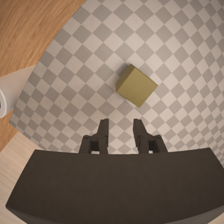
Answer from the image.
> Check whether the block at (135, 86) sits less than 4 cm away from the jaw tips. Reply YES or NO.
NO
